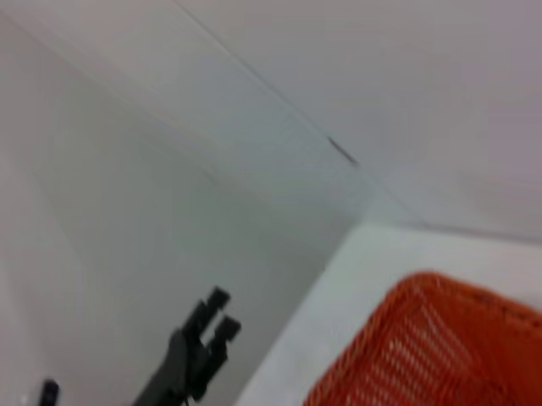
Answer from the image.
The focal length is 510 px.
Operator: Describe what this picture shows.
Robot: A tilted, blurry view shows part of an orange-red basket on a white surface beside pale walls, with black gripper parts at the lower left.
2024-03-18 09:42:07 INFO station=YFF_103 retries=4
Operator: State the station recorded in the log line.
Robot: The station is YFF_103.
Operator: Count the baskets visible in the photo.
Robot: There is one basket.
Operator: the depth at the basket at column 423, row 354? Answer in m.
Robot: I'd estimate 0.421 m.
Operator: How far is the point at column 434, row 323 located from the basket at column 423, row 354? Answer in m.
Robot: It comes to 0.028 m.
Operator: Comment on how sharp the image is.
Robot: Blurry and soft
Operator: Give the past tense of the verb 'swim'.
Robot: Swam
